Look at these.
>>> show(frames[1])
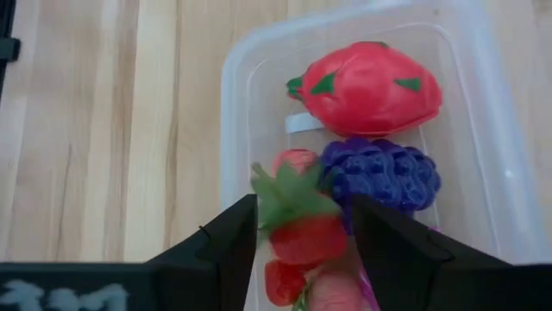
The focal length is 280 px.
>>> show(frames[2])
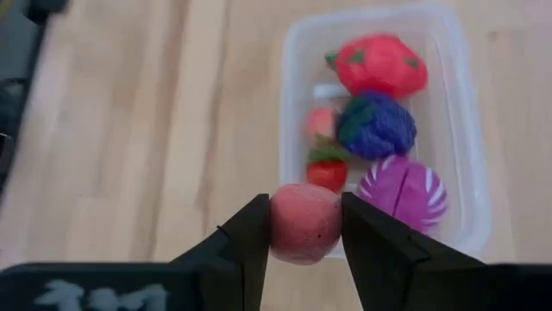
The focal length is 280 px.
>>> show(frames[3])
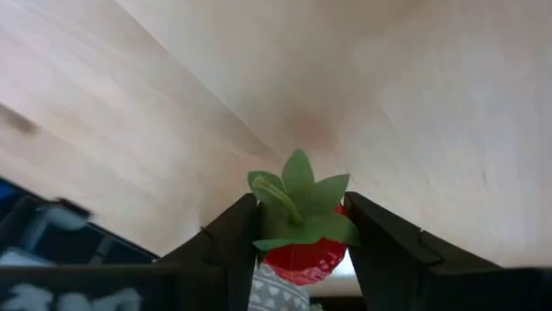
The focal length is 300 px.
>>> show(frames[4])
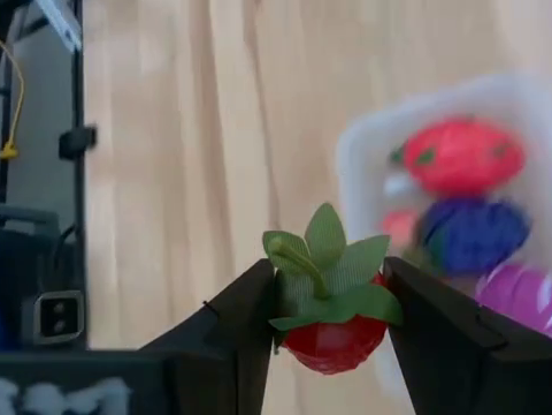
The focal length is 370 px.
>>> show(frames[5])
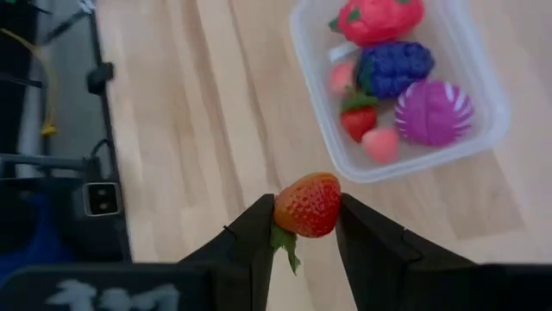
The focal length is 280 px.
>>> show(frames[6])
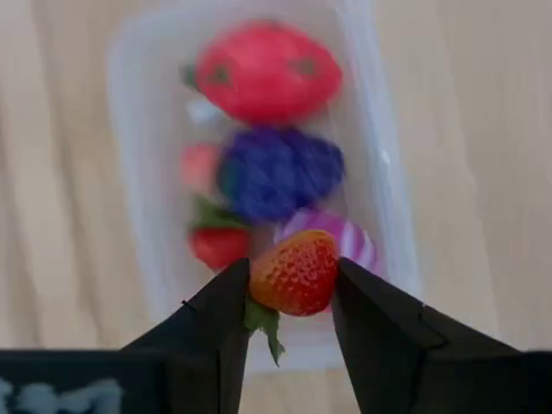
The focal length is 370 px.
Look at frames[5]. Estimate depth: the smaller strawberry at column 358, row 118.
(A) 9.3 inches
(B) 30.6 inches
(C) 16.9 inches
(A)
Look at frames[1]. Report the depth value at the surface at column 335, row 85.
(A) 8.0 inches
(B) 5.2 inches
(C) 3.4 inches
(B)
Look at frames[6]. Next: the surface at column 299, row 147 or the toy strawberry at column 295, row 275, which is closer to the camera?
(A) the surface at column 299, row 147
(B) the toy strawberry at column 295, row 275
(B)
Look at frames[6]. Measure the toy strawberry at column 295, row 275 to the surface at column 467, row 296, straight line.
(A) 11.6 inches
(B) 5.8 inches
(B)
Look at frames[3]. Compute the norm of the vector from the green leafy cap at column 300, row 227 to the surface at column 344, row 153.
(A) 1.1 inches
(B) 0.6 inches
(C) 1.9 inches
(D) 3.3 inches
(C)
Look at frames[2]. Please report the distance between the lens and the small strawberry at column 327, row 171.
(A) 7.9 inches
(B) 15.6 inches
(A)
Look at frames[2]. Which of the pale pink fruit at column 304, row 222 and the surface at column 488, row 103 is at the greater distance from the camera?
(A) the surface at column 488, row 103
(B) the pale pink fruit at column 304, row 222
(A)
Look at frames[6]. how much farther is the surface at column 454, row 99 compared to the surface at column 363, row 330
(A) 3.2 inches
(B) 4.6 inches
(B)
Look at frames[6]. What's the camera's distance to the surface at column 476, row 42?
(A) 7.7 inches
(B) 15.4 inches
(A)
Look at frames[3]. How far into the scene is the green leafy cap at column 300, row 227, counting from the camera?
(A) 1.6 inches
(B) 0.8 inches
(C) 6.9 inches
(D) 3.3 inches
(D)
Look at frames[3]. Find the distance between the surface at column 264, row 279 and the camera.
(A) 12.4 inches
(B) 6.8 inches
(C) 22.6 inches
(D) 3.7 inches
(B)
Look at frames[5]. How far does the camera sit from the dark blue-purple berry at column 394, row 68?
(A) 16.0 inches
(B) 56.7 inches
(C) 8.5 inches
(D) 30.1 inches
(C)
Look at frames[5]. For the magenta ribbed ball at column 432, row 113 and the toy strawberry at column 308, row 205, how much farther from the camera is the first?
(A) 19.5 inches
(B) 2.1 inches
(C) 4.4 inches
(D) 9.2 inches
(C)
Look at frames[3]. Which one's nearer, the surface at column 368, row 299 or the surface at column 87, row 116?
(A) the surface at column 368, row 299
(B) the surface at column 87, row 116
(A)
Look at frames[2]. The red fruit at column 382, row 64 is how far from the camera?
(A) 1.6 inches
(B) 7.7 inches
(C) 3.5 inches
(B)
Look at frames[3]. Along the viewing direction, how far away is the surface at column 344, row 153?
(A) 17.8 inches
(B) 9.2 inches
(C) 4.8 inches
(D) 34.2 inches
(C)
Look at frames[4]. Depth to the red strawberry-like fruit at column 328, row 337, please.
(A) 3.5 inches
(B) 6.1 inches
(A)
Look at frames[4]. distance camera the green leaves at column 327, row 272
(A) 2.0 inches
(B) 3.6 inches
(B)
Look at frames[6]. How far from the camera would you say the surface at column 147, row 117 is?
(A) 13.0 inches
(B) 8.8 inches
(B)
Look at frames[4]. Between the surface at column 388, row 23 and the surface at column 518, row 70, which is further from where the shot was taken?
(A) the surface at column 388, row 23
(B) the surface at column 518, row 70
(A)
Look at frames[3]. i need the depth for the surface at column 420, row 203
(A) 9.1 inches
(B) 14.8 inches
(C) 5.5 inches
(C)
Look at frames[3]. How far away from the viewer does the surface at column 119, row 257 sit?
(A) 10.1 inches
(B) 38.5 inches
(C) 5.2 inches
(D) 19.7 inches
(A)
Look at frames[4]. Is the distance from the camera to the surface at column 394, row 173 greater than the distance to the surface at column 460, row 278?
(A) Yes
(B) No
(A)
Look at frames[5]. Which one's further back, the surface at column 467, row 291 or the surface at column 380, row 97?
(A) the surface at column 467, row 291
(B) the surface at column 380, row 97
(B)
